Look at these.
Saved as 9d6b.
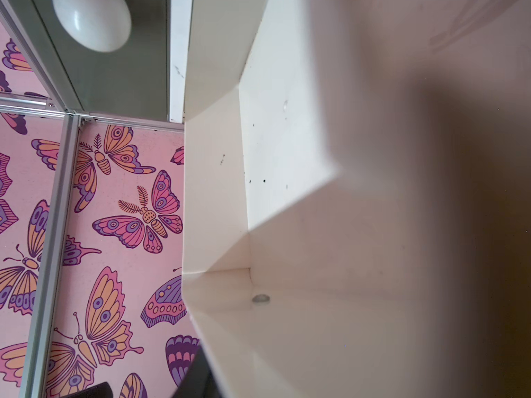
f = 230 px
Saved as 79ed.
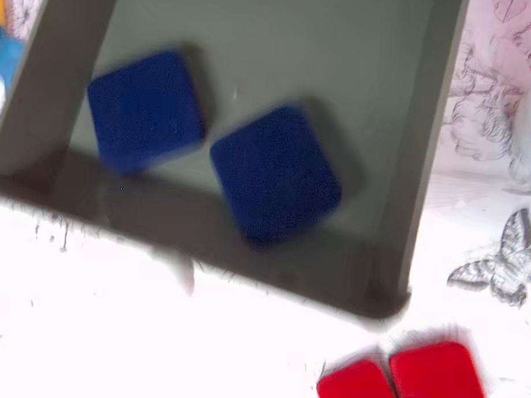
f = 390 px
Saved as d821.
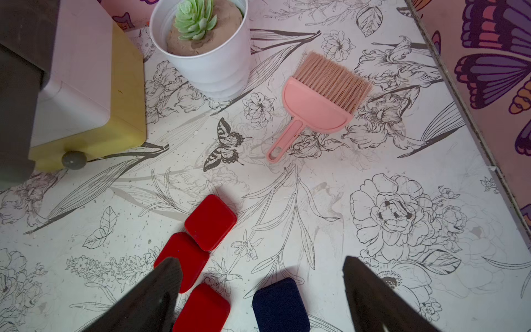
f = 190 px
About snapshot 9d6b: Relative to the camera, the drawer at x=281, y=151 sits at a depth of 15 cm.
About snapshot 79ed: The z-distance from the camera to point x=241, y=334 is 34 cm.
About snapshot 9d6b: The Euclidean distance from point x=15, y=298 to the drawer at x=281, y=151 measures 67 cm.
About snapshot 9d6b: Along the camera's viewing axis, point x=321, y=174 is 11 cm out.
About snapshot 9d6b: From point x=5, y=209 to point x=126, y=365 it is 43 cm.
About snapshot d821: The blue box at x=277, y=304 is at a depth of 22 cm.
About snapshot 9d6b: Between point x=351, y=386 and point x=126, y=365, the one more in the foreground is point x=351, y=386.
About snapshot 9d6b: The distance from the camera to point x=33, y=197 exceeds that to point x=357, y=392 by 49 cm.
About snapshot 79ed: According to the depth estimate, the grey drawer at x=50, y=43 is 20 cm from the camera.
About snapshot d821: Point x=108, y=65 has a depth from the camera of 28 cm.
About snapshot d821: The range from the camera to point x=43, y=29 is 19 cm.
